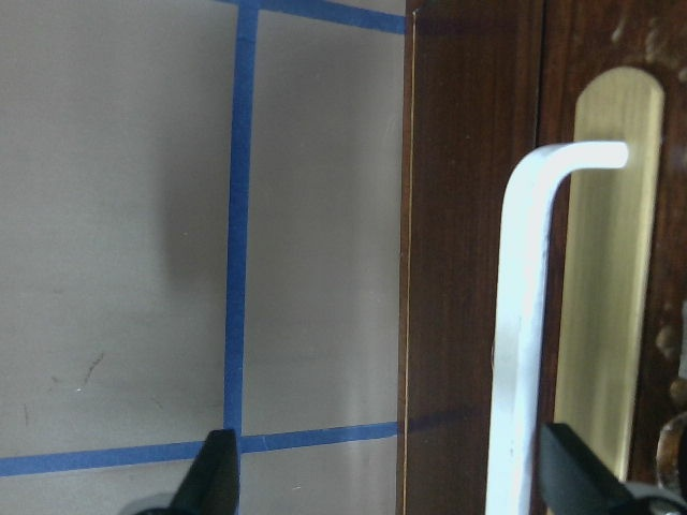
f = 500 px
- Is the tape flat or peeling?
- Stuck down flat
- Distance of the white bent-bar handle at (521, 321) from the lens?
- About 14.3 cm.
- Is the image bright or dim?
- Somewhat dim, with soft shadows
- What's the camera's distance to the spot at pixel (202, 252)?
- About 26.0 cm.
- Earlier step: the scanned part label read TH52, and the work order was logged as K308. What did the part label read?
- The part label read TH52.
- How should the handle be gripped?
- Close the fingers around the middle of the long straight section and pull steadily.
